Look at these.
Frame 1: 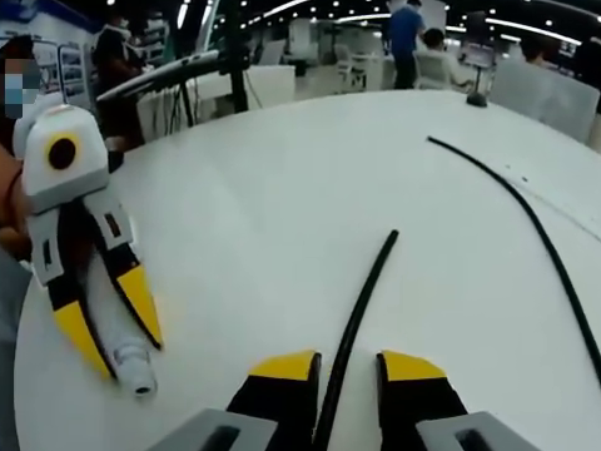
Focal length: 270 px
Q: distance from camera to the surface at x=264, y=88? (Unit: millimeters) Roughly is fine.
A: 1695 mm
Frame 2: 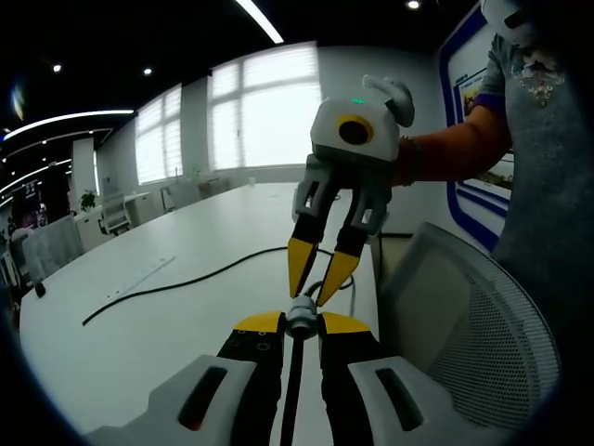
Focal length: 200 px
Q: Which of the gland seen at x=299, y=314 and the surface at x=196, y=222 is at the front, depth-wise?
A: The gland seen at x=299, y=314
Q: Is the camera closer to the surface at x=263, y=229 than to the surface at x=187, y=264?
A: Nope
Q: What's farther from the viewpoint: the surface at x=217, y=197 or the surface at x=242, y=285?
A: The surface at x=217, y=197
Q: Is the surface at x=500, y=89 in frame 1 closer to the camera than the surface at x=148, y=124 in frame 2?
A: Yep
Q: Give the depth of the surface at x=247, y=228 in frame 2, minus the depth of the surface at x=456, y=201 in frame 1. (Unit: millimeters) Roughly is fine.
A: 559 mm
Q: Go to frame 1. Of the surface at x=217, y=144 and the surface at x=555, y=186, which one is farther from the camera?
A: The surface at x=217, y=144
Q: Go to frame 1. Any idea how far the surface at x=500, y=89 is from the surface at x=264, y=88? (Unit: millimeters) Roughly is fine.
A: 1484 mm
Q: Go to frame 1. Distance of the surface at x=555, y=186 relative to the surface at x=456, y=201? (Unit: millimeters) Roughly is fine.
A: 203 mm
